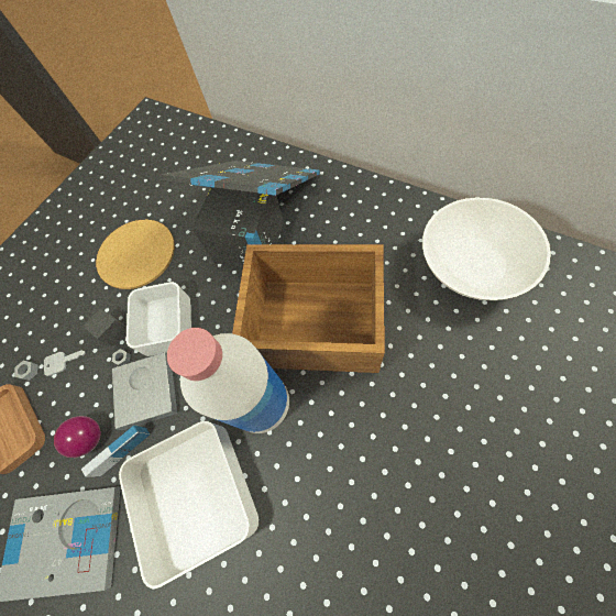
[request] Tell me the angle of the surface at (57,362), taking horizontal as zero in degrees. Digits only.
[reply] 1
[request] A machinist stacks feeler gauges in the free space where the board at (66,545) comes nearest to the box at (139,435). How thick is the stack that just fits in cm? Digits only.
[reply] 1.2
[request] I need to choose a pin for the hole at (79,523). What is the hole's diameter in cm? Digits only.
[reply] 4.1
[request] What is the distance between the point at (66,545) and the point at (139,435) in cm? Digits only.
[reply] 11.3
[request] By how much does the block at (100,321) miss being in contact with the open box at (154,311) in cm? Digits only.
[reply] 1.7
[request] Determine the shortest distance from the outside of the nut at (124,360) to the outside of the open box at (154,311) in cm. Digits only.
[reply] 1.3
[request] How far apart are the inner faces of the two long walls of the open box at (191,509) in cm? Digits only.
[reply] 9.2
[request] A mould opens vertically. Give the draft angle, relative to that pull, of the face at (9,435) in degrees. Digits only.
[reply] 90
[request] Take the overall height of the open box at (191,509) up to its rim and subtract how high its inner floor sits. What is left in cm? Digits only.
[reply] 3.4
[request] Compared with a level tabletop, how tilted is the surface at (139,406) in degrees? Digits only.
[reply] 0
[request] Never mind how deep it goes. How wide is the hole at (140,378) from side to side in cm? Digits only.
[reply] 2.5
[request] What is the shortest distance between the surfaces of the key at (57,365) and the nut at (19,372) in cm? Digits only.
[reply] 0.9
